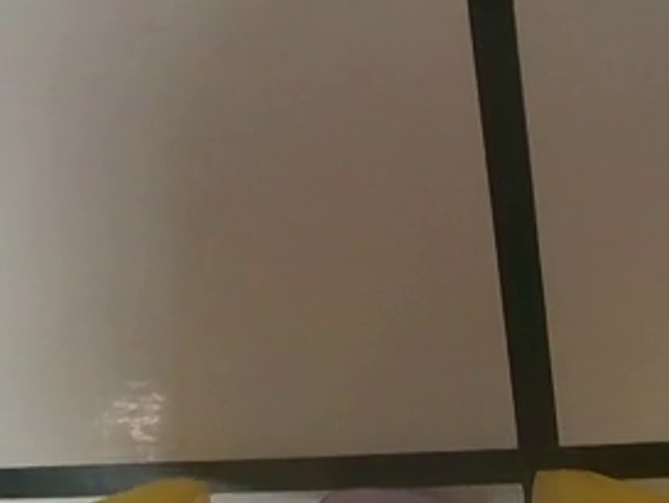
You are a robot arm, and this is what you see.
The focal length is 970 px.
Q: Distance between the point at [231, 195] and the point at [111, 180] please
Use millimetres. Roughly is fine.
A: Approx. 12 millimetres
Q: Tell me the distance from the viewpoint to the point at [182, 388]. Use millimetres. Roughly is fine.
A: Approx. 102 millimetres
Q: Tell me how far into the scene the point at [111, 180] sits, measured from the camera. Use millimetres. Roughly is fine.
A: Approx. 95 millimetres
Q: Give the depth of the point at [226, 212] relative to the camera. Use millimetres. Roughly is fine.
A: Approx. 94 millimetres
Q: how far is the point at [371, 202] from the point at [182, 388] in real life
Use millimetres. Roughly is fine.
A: Approx. 29 millimetres
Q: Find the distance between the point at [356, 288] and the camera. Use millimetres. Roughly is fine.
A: Approx. 94 millimetres
